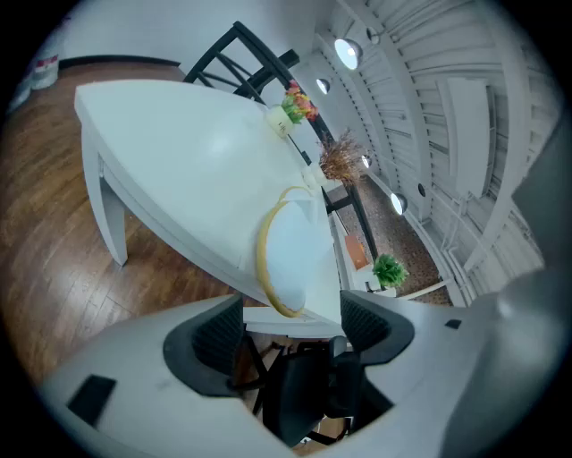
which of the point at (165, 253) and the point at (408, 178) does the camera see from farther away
I think the point at (408, 178).

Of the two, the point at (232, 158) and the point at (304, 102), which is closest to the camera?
The point at (232, 158) is closer to the camera.

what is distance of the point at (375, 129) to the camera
It's 3.518 meters away.

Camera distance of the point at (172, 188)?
The camera is 0.099 meters from the point at (172, 188).

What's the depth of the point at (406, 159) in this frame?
Its depth is about 3.166 meters.

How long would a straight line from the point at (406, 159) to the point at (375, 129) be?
Estimated: 1.469 meters.

